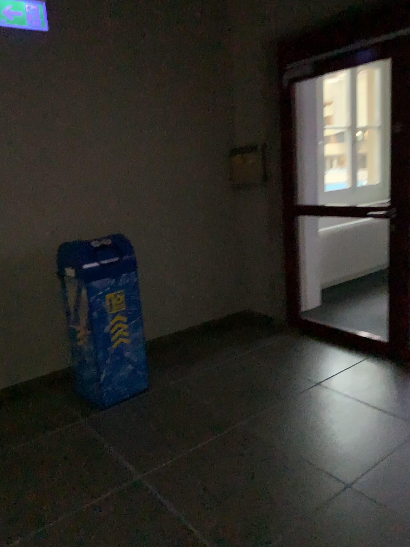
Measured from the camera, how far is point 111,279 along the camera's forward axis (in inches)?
112

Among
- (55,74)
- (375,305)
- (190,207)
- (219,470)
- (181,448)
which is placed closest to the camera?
(219,470)

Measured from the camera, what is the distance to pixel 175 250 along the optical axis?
3.93m

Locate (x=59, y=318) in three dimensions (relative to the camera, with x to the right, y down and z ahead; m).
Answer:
(-1.07, 0.38, 3.37)

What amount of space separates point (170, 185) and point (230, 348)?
4.73ft

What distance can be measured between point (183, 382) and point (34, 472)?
1.16m

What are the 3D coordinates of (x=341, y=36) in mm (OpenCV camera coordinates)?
(964, -1619, 3178)

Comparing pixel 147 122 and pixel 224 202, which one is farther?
pixel 224 202

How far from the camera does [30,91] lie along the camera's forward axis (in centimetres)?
305

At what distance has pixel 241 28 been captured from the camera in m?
3.79

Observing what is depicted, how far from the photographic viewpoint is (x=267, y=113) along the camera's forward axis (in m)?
3.95

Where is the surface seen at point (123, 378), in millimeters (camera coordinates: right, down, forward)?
(-524, 722, 2961)

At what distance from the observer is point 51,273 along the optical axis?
10.8 ft

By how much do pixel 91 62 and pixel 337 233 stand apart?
2921 mm

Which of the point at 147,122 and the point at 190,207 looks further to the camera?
the point at 190,207

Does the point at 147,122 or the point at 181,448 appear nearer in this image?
the point at 181,448

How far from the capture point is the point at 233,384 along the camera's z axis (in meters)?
3.10

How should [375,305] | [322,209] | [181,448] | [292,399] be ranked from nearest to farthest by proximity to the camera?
[181,448], [292,399], [322,209], [375,305]

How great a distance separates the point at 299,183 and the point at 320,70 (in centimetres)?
103

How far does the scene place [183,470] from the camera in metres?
2.25

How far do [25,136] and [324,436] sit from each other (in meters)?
2.65

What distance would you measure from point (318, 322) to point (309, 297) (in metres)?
0.60

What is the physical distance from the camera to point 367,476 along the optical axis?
2.09 meters
